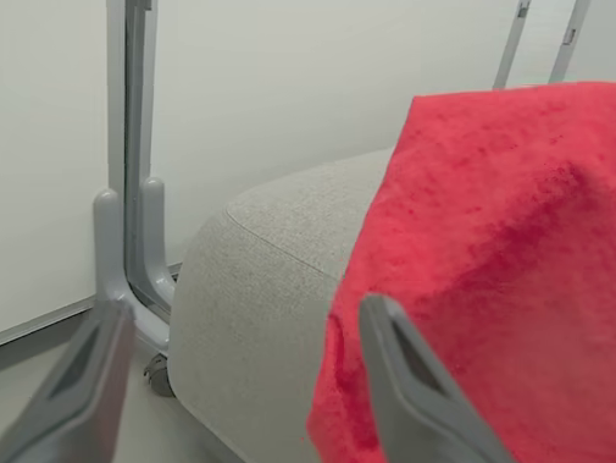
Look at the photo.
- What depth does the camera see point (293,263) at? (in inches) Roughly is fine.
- Somewhere near 20 in.
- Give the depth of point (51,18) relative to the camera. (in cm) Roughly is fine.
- About 66 cm.
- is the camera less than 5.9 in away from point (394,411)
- yes
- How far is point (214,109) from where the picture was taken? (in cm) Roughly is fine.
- Its depth is about 91 cm.
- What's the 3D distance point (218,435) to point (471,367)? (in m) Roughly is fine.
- Roughly 0.45 m.
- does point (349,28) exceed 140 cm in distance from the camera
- no
